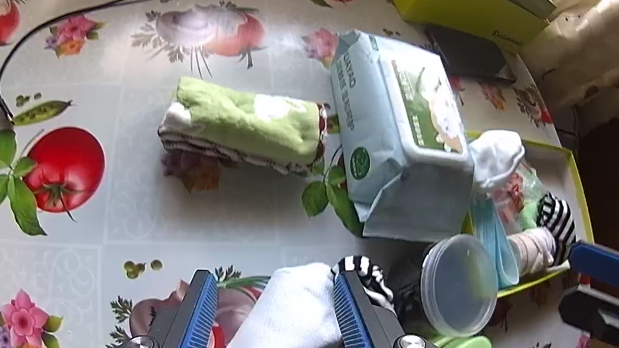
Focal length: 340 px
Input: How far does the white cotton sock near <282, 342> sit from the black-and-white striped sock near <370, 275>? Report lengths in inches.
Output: 2.7 inches.
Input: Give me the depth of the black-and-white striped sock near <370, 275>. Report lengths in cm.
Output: 19.7 centimetres.
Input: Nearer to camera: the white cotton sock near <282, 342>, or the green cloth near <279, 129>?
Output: The white cotton sock.
